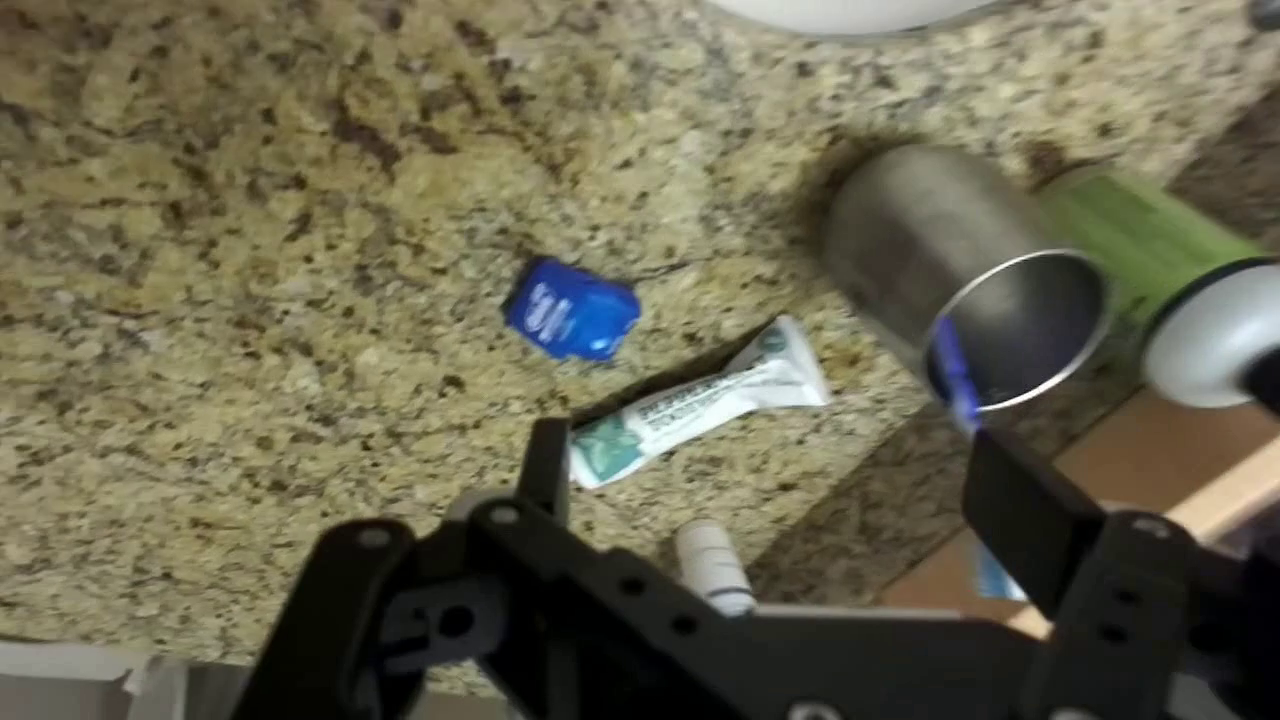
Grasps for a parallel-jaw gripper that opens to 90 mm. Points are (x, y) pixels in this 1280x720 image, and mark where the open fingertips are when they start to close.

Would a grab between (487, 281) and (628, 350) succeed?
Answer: Yes

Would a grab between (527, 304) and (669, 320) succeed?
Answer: No

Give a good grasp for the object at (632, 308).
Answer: [[539, 364], [612, 240]]

